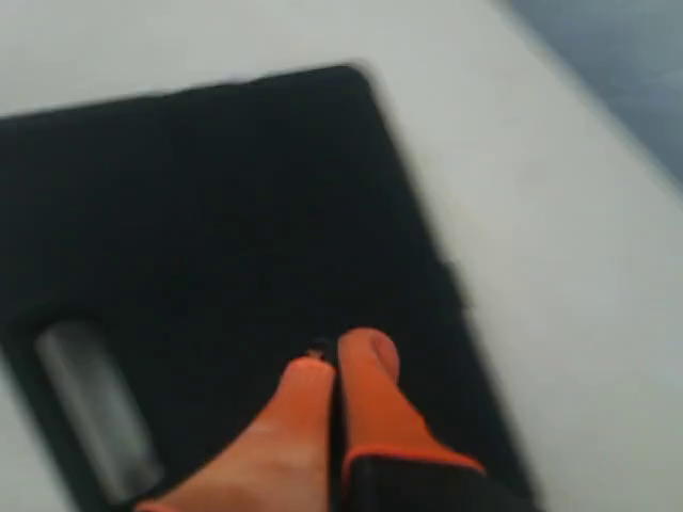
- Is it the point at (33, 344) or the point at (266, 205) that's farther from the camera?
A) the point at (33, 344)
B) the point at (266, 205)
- B
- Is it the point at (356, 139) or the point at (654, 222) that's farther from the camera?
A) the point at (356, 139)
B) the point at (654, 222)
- B
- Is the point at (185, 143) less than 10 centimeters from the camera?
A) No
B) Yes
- A
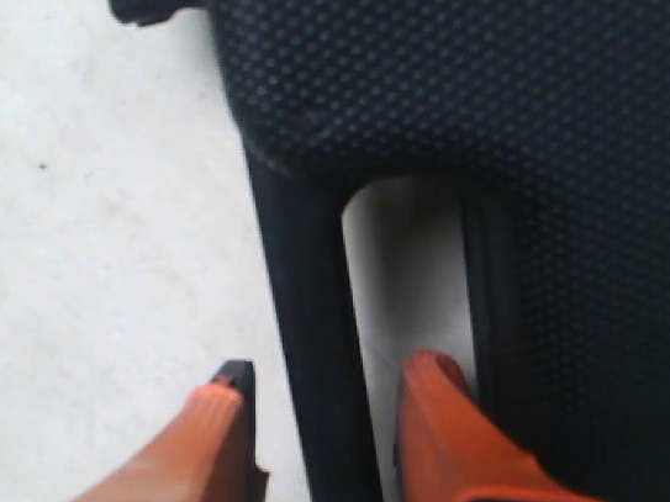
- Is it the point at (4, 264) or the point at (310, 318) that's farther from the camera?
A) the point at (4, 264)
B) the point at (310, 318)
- A
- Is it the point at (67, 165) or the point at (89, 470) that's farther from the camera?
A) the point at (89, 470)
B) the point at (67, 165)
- A
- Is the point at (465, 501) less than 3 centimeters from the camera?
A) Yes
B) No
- B
